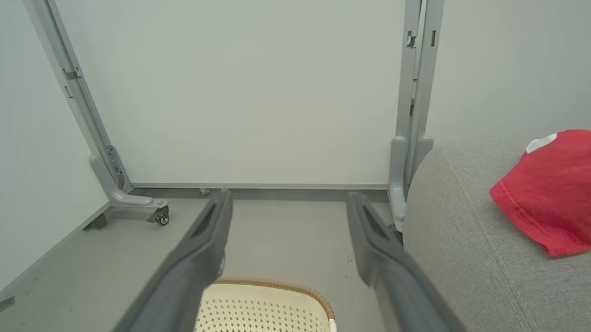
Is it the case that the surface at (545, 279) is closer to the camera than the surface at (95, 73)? yes
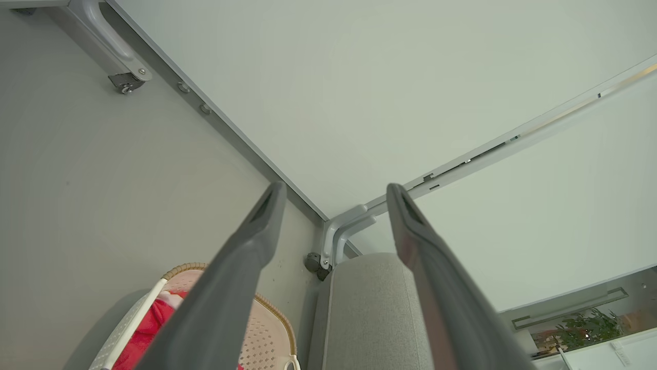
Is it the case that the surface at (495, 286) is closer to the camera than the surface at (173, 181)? no
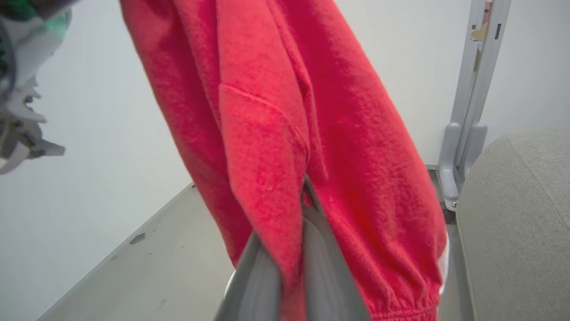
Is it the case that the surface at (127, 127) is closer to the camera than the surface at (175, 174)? yes
